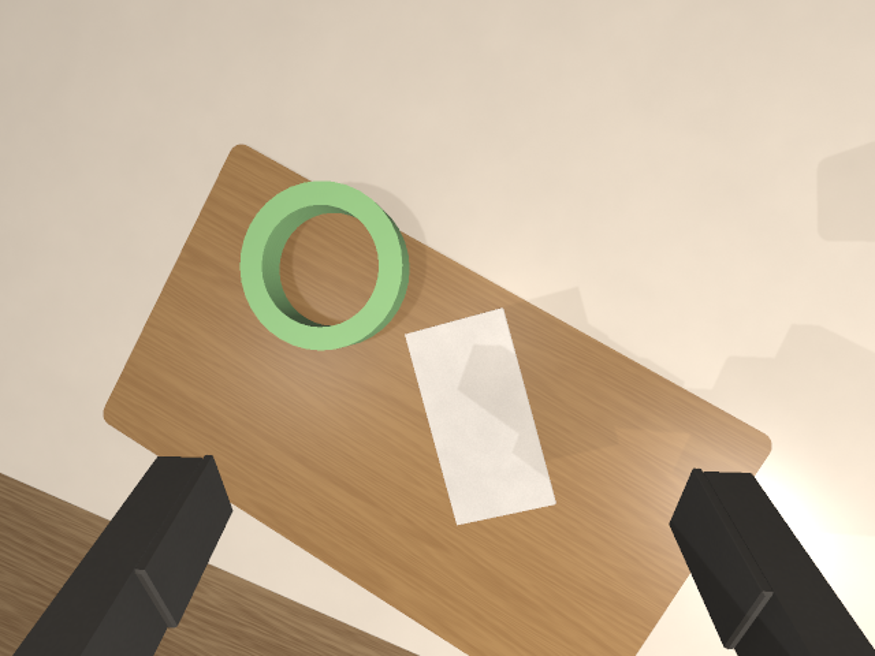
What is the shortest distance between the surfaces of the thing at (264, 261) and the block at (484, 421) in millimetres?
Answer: ~24 mm.
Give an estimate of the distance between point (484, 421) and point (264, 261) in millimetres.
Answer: ~176 mm.
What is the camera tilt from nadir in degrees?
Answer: ~7 degrees.
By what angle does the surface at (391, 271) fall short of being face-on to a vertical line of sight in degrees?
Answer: ~0 degrees.
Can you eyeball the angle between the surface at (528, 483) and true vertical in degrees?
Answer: ~90 degrees.
